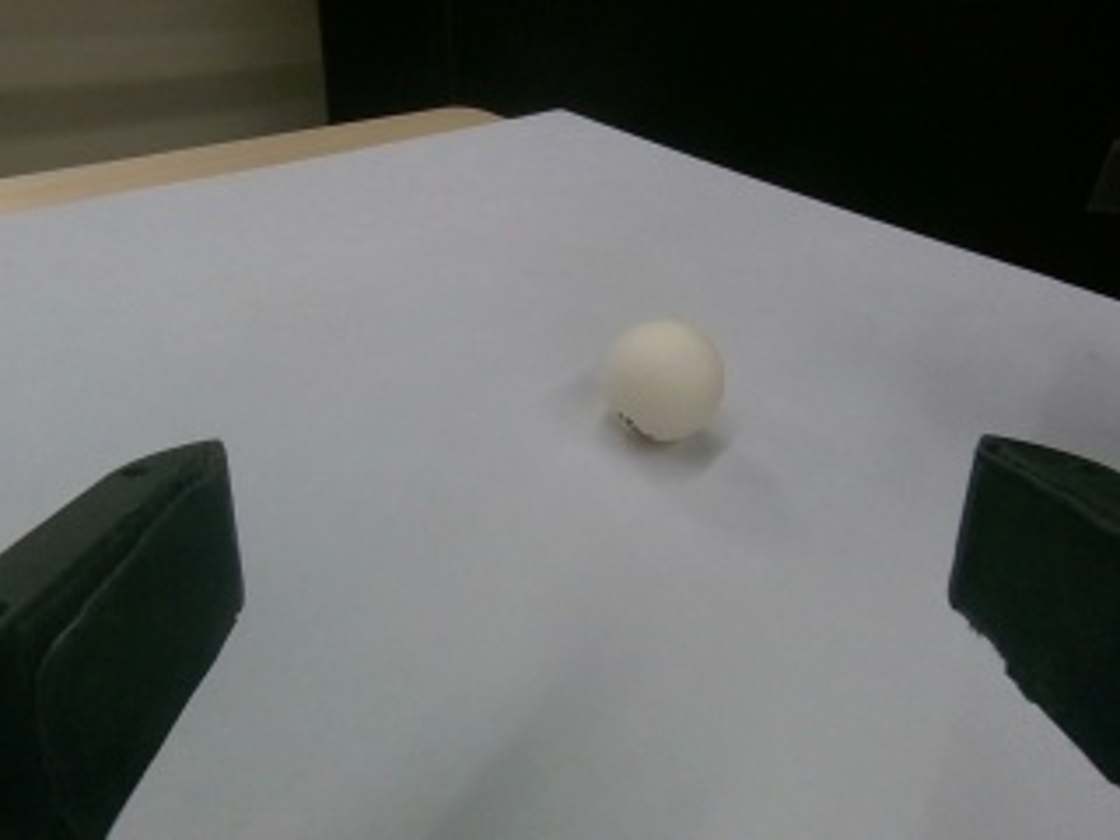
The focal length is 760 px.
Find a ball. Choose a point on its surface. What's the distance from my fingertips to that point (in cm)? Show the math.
Where the fingertips would meet: at (583, 470), depth ~ 11.4 cm
Ball: at (666, 379), depth ~ 23.6 cm
Forward = object depth - fingertip depth = 23.6 - 11.4 = 12.2 cm
Right of the fingertips ~ 3.6 cm
Down from the fingertips ~ -2.0 cm
Straight-line distance = sqrt(forward**2 + right**2 + down**2) = sqrt(12.2**2 + 3.6**2 + (-2.0)**2) = 12.9 cm
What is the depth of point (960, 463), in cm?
27.1
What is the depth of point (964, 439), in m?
0.285
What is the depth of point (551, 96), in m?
1.093
